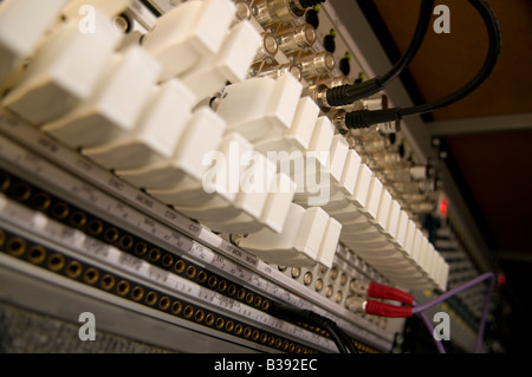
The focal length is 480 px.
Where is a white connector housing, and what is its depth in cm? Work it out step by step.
Position in the image: (63, 71)
Edge pixels: (18, 115), (111, 25)
Apparent size = √((111 − 18)² + (115 − 25)²) = 129 px
Actual size ≈ 4.6 cm
Distance from the camera = focal length × actual size / apparent size = 480 × 4.6 / 129 = 17.1 cm
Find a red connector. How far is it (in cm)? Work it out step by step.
Position in the image: (387, 310)
Edge pixels: (364, 306), (410, 312)
Apparent size = √((410 − 364)² + (312 − 306)²) = 46 px
Actual size ≈ 3.5 cm
Distance from the camera = focal length × actual size / apparent size = 480 × 3.5 / 46 = 36.5 cm
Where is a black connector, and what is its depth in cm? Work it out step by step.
Position in the image: (318, 323)
Edge pixels: (276, 304), (357, 350)
Apparent size = √((357 − 276)² + (350 − 304)²) = 93 px
Actual size ≈ 5.6 cm
Distance from the camera = focal length × actual size / apparent size = 480 × 5.6 / 93 = 28.9 cm
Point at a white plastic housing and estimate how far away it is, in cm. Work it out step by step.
Position in the image: (110, 102)
Edge pixels: (67, 144), (155, 60)
Apparent size = √((155 − 67)² + (144 − 60)²) = 122 px
Actual size ≈ 4.5 cm
Distance from the camera = focal length × actual size / apparent size = 480 × 4.5 / 122 = 17.7 cm
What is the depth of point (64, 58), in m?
0.17
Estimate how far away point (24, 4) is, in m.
0.16
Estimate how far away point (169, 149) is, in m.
0.18
